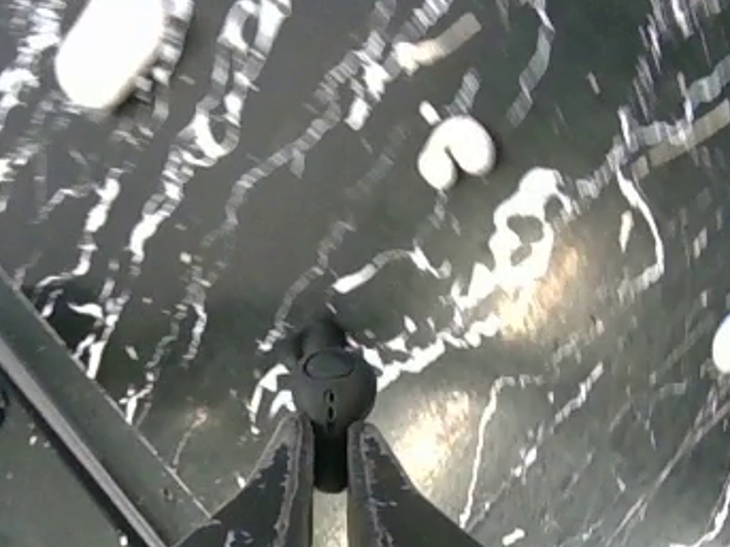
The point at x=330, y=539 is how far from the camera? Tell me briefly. 33.0 cm.
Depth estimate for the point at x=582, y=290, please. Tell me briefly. Around 29.4 cm.
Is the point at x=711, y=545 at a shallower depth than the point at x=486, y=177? Yes
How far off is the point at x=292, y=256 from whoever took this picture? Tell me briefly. Around 35.7 cm.
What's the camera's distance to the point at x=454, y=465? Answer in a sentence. It's roughly 30.9 cm from the lens.
